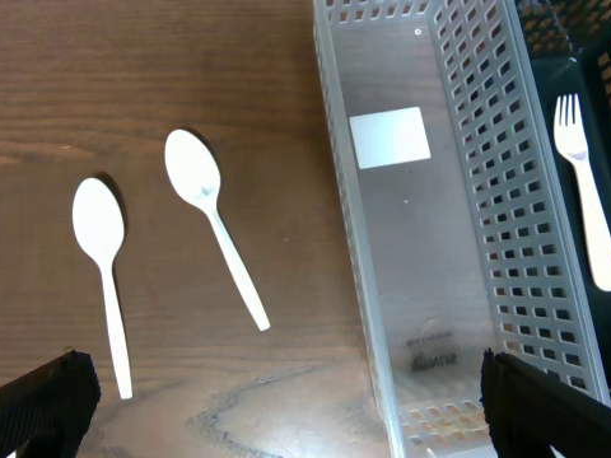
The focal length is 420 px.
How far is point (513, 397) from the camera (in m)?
0.082
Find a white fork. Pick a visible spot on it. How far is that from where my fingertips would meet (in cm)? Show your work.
Where the fingertips would meet: at (280, 375), depth: about 9.5 cm
White fork: at (568, 127), depth: about 33.6 cm
Ahead = object depth - fingertip depth = 33.6 - 9.5 = 24.1 cm
Right of the fingertips: about 23.4 cm
Down from the fingertips: about -11.7 cm
Total distance = sqrt(ahead^2 + right^2 + down^2) = sqrt(24.1^2 + 23.4^2 + (-11.7)^2) = 35.6 cm
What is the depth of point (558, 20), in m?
0.310
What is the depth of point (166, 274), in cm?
32.4
